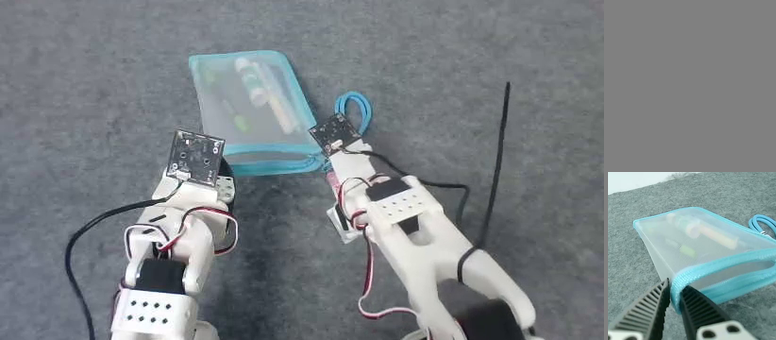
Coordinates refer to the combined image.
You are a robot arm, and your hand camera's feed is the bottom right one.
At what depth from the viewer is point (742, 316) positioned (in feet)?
0.603

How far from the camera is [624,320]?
0.081 meters

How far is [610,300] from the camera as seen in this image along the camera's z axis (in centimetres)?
21.8

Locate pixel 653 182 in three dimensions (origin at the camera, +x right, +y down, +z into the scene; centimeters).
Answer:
(-9.4, -18.0, 38.6)

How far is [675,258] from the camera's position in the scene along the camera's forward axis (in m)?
0.161

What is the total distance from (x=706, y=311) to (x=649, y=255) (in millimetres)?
186

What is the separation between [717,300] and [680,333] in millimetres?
75

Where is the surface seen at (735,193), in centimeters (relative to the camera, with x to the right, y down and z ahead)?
(8.7, -12.6, 32.4)

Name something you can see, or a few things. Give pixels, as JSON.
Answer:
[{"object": "zipper pouch", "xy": [698, 231]}]

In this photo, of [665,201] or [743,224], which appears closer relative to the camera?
[743,224]

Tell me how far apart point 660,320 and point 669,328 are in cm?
10.7

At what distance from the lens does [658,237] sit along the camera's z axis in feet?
0.654

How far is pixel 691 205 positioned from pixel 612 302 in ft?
0.736

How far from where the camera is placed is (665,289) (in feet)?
0.366

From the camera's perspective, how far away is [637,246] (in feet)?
0.887

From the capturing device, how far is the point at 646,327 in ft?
0.253

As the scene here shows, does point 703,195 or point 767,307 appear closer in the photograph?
point 767,307

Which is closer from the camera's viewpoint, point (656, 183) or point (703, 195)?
point (703, 195)
